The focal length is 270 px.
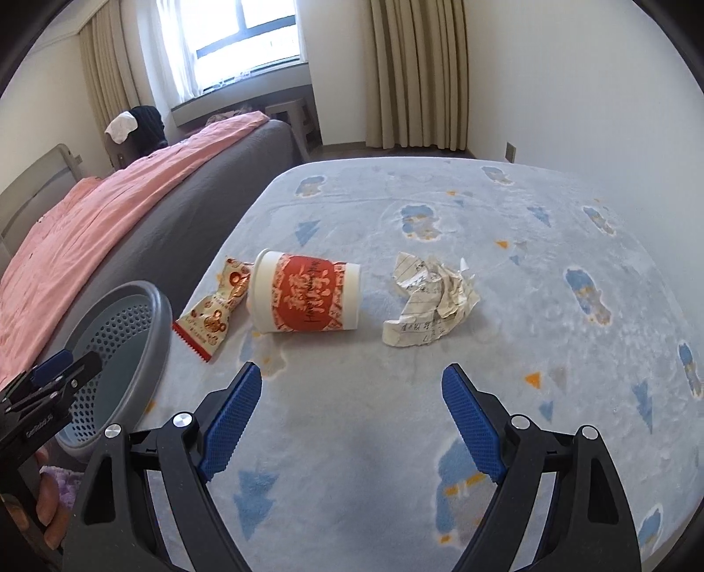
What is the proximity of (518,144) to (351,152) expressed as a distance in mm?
1187

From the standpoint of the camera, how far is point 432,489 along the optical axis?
5.32 inches

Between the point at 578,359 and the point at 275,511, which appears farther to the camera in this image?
the point at 578,359

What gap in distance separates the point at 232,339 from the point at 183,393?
72 mm

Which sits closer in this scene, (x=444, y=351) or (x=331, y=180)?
(x=444, y=351)

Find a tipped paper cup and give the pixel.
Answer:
(309, 292)

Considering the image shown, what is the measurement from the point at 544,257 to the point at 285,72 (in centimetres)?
220.0

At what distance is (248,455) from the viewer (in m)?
0.16

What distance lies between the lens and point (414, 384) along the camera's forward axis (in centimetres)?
18.9

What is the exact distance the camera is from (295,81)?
1561mm

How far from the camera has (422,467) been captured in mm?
147

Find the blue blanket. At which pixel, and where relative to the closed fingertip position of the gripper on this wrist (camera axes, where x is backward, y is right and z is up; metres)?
(551,273), offset (-0.114, 0.221, 0.060)

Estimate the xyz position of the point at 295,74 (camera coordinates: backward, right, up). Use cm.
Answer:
(-151.0, -43.9, 167.6)

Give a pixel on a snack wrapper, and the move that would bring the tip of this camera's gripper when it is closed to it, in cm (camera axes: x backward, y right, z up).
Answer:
[210, 316], offset (-10.0, -13.5, 1.6)

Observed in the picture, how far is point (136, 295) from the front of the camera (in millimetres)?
302

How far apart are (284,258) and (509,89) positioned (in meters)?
1.31

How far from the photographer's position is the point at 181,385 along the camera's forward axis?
204 millimetres

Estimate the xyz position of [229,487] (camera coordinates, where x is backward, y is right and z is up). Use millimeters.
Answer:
(-143, -89, -139)

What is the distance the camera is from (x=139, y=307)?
320mm

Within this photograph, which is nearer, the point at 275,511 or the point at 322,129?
the point at 275,511
